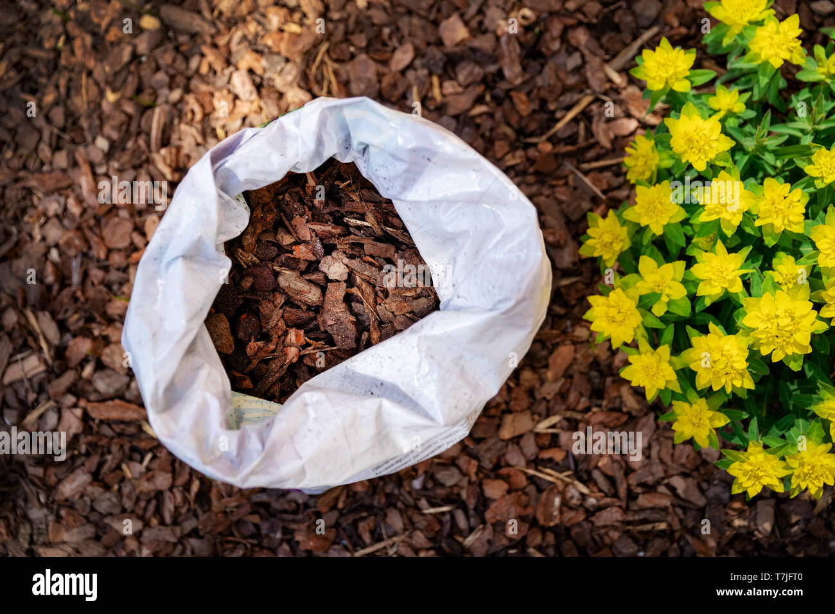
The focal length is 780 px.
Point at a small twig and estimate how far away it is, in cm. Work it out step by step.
Location: (564, 119)
Opposite edges: (525, 142), (593, 96)
Span in the image = √((593 - 525)² + (142 - 96)²) = 82 px
Real span ≈ 8.7 cm
Depth = focal length × real span / span in the image = 780 × 8.7 / 82 = 82.8 cm
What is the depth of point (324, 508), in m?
0.808
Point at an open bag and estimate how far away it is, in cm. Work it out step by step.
Location: (379, 378)
Opposite edges: (149, 412), (526, 201)
Span in the image = √((526 - 149)² + (412 - 201)²) = 432 px
Real span ≈ 37.4 cm
Depth = focal length × real span / span in the image = 780 × 37.4 / 432 = 67.5 cm
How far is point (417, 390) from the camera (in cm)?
67.5
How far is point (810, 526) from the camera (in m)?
0.807
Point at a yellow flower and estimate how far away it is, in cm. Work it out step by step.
Location: (782, 322)
Opposite edges: (743, 317), (825, 327)
Span in the image = √((825 - 743)² + (327 - 317)²) = 83 px
Real span ≈ 6.8 cm
Depth = focal length × real span / span in the image = 780 × 6.8 / 83 = 63.9 cm
